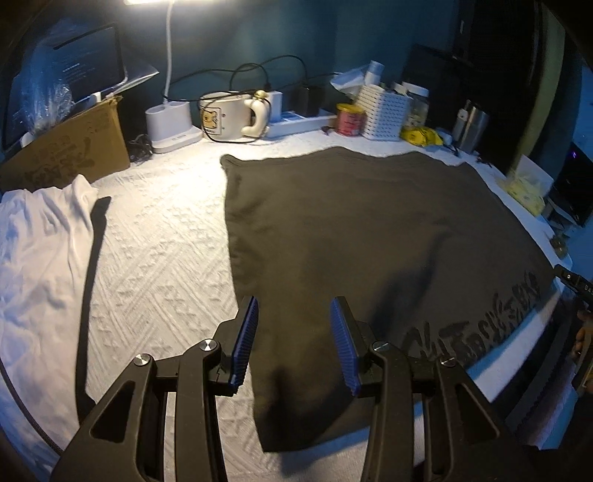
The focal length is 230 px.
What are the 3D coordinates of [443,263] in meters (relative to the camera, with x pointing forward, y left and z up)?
(0.213, -0.162, -0.019)

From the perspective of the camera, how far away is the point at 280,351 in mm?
147

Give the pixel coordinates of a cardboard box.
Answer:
(66, 152)

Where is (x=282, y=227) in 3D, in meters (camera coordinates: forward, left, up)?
(0.221, 0.012, 0.018)

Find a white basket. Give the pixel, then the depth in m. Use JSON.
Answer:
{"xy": [385, 115], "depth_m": 0.393}

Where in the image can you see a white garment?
(40,259)

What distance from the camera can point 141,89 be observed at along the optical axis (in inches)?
10.98

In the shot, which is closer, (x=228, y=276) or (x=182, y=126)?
(x=228, y=276)

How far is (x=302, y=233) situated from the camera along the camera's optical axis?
0.216 meters

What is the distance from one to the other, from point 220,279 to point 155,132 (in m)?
0.341

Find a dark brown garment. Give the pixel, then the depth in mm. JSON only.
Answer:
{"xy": [370, 237], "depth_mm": 223}

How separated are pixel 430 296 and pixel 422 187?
20.2cm

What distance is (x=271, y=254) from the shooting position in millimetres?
202

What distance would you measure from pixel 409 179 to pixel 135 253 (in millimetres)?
377

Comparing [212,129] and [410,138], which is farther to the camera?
[410,138]

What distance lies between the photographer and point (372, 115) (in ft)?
1.301

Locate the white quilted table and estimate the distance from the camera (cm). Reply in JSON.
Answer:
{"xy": [159, 252], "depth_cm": 19.8}

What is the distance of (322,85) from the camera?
397mm

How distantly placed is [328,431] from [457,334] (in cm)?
14.2

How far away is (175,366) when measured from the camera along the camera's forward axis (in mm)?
69

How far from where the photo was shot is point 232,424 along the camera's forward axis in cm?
11.4

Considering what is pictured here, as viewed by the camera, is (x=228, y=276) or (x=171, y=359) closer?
(x=171, y=359)

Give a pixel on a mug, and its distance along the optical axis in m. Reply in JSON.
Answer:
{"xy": [230, 118], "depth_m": 0.347}
